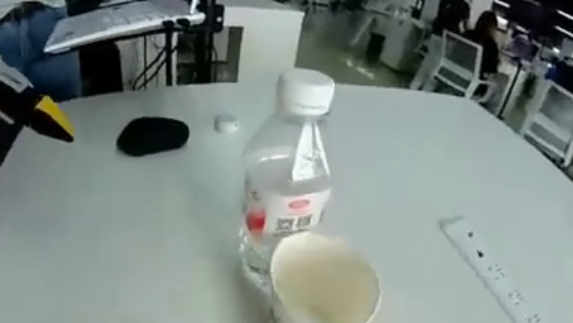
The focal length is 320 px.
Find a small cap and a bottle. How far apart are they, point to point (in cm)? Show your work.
Small cap: at (303, 89), depth ≈ 16.0 cm
Bottle: at (284, 159), depth ≈ 18.2 cm
Difference across the image ≈ 3.7 cm
Depth difference = 18.2 − 16.0 = 2.2 cm
Straight-line distance = √(difference across the image² + depth difference²) = √(3.7² + 2.2²) = 4.3 cm
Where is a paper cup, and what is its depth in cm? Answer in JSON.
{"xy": [327, 292], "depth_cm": 21.2}
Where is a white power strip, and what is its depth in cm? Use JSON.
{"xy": [464, 235], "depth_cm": 35.3}
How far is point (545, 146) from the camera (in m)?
1.79
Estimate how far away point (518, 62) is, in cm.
239.7
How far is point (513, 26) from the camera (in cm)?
235.6
